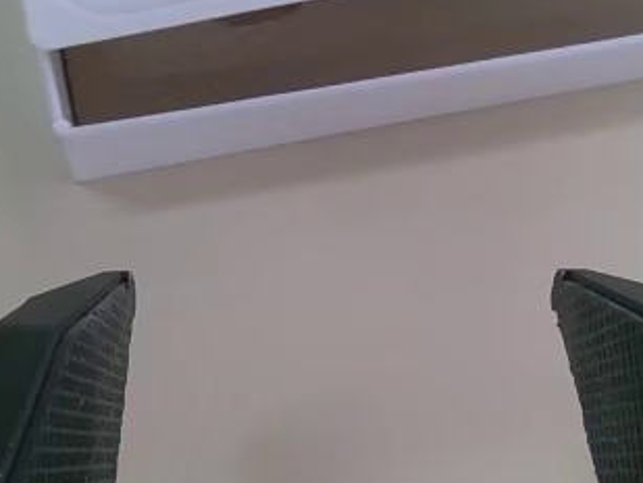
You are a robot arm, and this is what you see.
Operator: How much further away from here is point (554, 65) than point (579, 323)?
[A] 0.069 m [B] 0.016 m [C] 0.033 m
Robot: [A] 0.069 m
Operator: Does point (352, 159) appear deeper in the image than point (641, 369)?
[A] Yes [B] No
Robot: [A] Yes
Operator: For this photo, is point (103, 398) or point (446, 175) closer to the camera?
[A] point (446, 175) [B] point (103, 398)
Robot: [B] point (103, 398)
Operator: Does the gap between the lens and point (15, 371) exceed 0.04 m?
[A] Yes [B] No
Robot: [A] Yes
